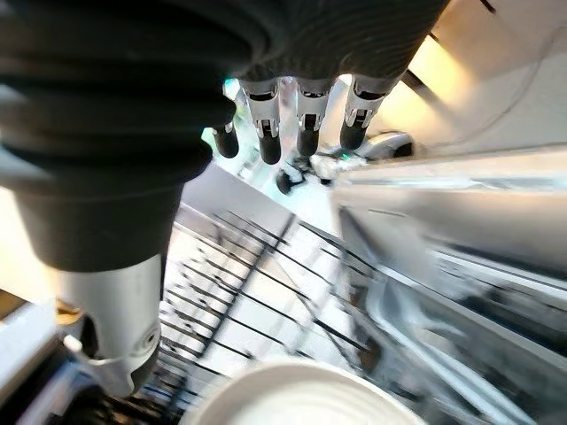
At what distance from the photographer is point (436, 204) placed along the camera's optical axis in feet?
0.79

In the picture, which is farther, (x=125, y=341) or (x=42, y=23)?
(x=125, y=341)

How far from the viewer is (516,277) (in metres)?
0.19

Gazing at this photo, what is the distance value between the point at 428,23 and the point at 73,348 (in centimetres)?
12.0

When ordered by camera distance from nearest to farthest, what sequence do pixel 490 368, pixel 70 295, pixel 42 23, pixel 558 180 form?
pixel 42 23
pixel 70 295
pixel 558 180
pixel 490 368

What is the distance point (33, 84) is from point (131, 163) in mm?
18

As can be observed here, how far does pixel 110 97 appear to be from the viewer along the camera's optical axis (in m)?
0.05

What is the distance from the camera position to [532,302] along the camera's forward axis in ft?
0.61

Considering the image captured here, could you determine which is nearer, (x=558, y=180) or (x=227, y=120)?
(x=227, y=120)

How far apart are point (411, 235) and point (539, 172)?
0.13 meters

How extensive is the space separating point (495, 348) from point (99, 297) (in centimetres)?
28.1

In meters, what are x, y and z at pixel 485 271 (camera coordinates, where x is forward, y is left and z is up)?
(0.215, -0.165, -0.036)

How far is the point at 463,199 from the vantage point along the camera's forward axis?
215 millimetres

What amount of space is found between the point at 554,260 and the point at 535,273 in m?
0.02

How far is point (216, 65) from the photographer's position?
5.5cm

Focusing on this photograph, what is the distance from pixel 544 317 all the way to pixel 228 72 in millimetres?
243

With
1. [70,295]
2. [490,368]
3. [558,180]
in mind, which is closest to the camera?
[70,295]

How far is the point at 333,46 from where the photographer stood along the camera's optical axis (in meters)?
0.07

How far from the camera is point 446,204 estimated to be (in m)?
0.23

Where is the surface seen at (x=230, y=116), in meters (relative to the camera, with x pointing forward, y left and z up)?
(0.067, 0.010, 0.026)

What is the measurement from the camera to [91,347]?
0.08 meters

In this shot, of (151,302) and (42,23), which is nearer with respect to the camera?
(42,23)

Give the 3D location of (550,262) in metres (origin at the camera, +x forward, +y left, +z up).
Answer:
(0.167, -0.169, -0.023)
